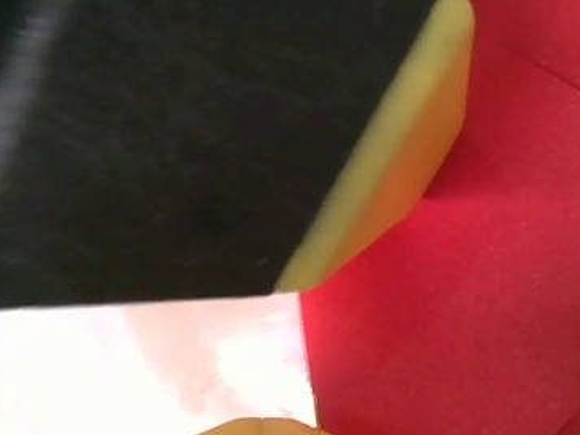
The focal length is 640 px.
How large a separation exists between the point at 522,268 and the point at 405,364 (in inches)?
0.93

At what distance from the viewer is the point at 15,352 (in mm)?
148

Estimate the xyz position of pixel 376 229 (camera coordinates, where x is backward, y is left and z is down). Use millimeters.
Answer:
(-78, -10, 1)

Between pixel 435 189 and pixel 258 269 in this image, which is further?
pixel 435 189

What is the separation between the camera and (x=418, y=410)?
0.099 meters

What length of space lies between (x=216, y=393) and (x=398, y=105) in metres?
0.077

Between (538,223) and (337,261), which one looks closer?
(337,261)

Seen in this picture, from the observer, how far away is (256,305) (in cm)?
11.4

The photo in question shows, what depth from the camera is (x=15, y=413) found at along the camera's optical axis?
0.149m

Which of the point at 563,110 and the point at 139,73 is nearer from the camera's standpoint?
the point at 139,73

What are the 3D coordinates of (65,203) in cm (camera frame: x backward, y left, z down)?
(-4.8, 1.7, -0.1)

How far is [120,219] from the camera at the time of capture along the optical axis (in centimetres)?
5.1

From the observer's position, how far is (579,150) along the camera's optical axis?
0.087 m

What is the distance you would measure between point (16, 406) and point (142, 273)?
114 millimetres

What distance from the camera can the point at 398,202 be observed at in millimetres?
81

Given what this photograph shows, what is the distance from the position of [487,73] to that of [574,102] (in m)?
0.013

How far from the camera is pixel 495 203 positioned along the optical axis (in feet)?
0.305
